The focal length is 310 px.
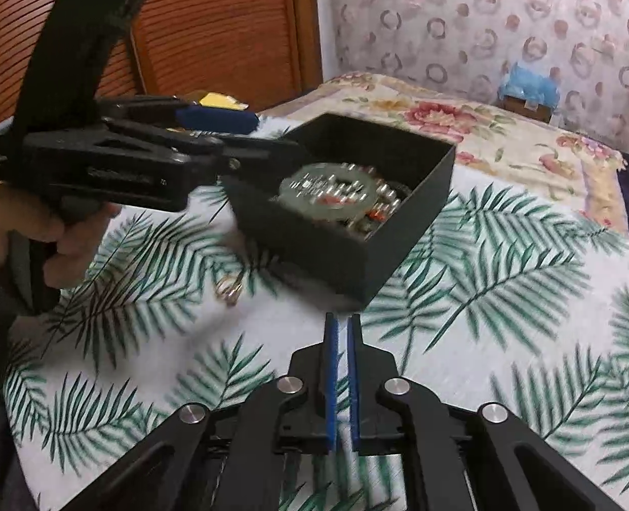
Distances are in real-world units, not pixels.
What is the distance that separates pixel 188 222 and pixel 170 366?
144 mm

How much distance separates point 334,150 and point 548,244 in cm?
21.0

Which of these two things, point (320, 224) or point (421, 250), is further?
point (421, 250)

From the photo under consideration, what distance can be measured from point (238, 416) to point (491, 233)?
22.1cm

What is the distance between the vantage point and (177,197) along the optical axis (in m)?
0.11

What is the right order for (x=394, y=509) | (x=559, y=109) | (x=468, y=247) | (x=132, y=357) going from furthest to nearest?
(x=559, y=109), (x=468, y=247), (x=132, y=357), (x=394, y=509)

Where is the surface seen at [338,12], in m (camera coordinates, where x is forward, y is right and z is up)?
(1.730, 0.125, 1.733)

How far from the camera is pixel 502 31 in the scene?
1233 millimetres

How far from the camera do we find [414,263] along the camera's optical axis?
0.21 metres

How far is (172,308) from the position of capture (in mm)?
208

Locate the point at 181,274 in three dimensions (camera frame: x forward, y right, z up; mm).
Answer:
(230, -105, -15)

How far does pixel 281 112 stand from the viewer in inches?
39.74

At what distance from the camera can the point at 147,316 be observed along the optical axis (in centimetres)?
20.6

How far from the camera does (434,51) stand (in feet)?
5.19

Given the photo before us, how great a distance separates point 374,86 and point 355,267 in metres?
1.29

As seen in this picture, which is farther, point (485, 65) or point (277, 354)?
point (485, 65)

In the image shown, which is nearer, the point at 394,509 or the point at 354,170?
the point at 394,509

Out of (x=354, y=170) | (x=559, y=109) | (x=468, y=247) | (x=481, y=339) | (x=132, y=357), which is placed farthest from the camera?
(x=559, y=109)

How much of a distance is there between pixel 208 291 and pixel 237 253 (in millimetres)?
39

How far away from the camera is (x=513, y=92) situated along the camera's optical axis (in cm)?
135.8

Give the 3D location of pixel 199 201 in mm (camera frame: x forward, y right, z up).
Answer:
(295, -116, 53)

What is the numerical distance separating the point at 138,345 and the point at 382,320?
0.549 ft

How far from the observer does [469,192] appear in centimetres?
25.2
